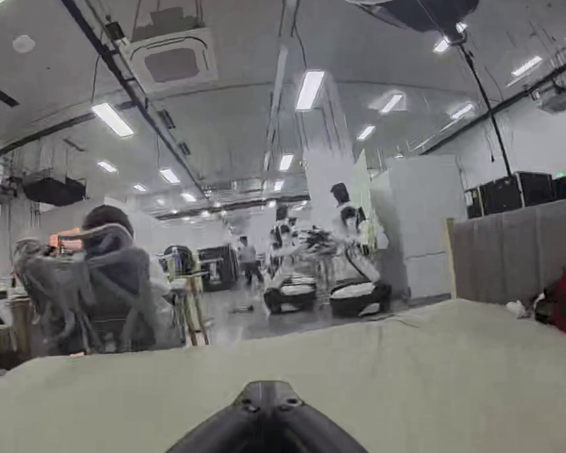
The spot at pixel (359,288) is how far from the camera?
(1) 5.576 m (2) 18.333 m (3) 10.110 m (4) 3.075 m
(4) 3.075 m
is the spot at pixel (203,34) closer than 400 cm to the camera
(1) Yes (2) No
(1) Yes
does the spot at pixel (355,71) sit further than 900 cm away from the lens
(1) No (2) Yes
(1) No
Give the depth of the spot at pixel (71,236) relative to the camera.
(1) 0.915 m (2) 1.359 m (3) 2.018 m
(1) 0.915 m
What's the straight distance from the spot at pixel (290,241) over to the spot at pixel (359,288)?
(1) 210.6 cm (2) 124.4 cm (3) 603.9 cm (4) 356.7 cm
(2) 124.4 cm
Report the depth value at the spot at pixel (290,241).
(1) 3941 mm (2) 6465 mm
(1) 3941 mm
